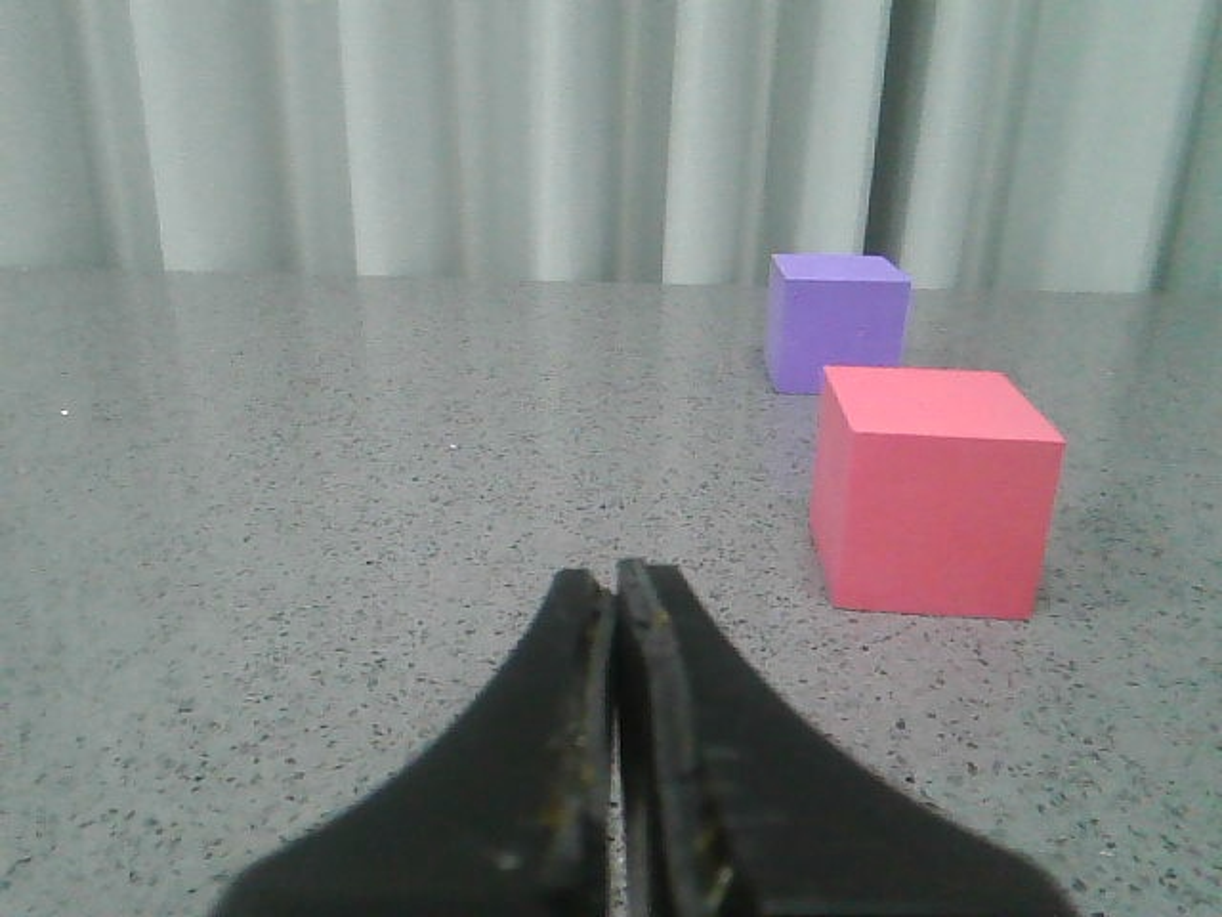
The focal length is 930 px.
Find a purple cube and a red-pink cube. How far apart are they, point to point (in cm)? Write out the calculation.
Purple cube: at (837, 306), depth ≈ 45.3 cm
Red-pink cube: at (936, 459), depth ≈ 26.9 cm
Gap in the image plane ≈ 6.7 cm
Depth gap = 45.3 - 26.9 = 18.4 cm
Distance = √(gap in the image plane² + depth gap²) = √(6.7² + 18.4²) = 19.6 cm
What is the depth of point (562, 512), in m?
0.347
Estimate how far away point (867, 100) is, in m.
0.642
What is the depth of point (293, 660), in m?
0.263
